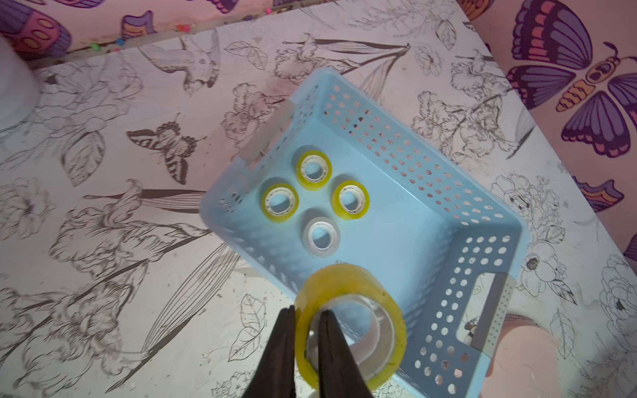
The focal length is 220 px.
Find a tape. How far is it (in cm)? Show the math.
Location: (350, 196)
Edge pixels: (331, 204), (368, 196)
Size in the image = sqrt((368 - 331)^2 + (204 - 196)^2) = 38 px
Physical size: about 5.2 cm
Depth = focal length * physical size / size in the image = 220 * 5.2 / 38 = 30.1 cm
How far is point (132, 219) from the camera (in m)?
0.265
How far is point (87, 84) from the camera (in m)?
0.292
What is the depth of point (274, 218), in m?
0.276
